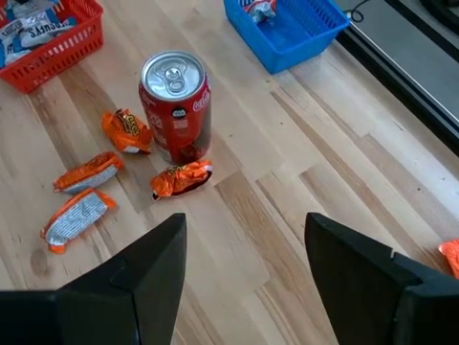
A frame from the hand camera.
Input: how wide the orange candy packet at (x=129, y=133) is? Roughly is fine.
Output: around 40 mm
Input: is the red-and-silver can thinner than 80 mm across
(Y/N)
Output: Y
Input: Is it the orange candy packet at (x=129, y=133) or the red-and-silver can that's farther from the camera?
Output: the orange candy packet
